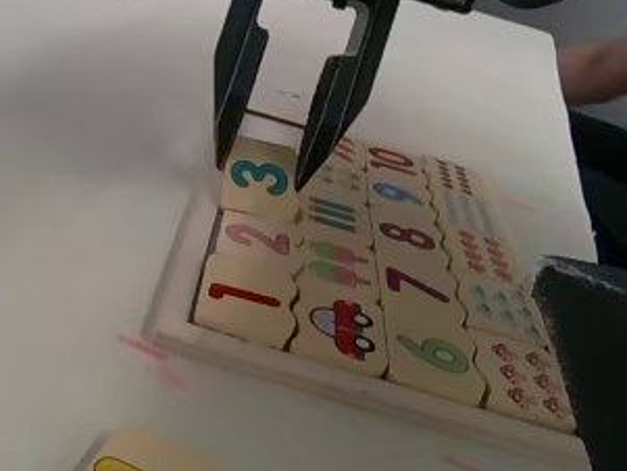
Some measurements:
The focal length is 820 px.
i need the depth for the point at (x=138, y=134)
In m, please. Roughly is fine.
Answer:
0.32 meters.
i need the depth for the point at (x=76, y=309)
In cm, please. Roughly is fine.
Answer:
21 centimeters.
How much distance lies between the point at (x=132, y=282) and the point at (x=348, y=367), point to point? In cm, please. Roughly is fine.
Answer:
6 centimeters.
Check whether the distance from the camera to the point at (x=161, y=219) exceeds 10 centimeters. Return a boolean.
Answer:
True
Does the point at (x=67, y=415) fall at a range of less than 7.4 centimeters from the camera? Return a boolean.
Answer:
False
